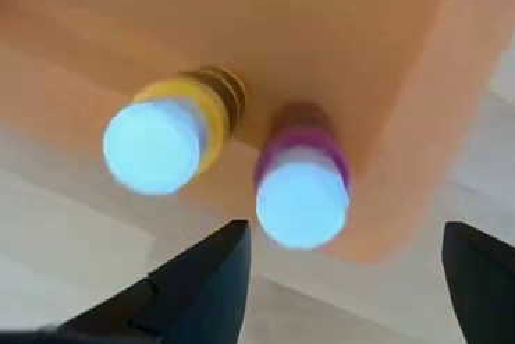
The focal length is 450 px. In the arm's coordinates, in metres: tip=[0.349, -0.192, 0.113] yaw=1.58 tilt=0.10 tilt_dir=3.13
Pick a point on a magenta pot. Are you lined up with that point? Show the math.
Magenta pot: pixel (302, 188)
Where the gripper would land: (345, 206)
Error right in the image ~ -0.012 m
Error up in the image ~ 0.006 m
Image right, in the arm's axes = (cos(yaw), sin(yaw)) = (cos(1.58), sin(1.58)) = (-0.009, 1.000)
Image up, in the arm's axes = (-sin(yaw), cos(yaw)) = (-1.000, -0.009)
Move = error right * image right + error up * image up = -0.012 * (-0.009, 1.000) + 0.006 * (-1.000, -0.009) = (-0.006, -0.012) m
Goal = tip + move = (0.349, -0.192) + (-0.006, -0.012) = (0.343, -0.204) m
Distance to move = sqrt((-0.006)**2 + (-0.012)**2) = 0.013 m
Lined up (within 0.02 m)? 0.013 < 0.02, so yes
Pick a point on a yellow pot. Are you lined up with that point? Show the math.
Yellow pot: pixel (166, 139)
Where the gripper would land: (345, 206)
Error right in the image ~ -0.051 m
Error up in the image ~ 0.020 m
Image right, in the arm's axes = (cos(yaw), sin(yaw)) = (cos(1.58), sin(1.58)) = (-0.009, 1.000)
Image up, in the arm's axes = (-sin(yaw), cos(yaw)) = (-1.000, -0.009)
Move = error right * image right + error up * image up = -0.051 * (-0.009, 1.000) + 0.020 * (-1.000, -0.009) = (-0.020, -0.051) m
Goal = tip + move = (0.349, -0.192) + (-0.020, -0.051) = (0.329, -0.243) m
Distance to move = sqrt((-0.020)**2 + (-0.051)**2) = 0.055 m
Lined up (within 0.02 m)? 0.055 >= 0.02, so no
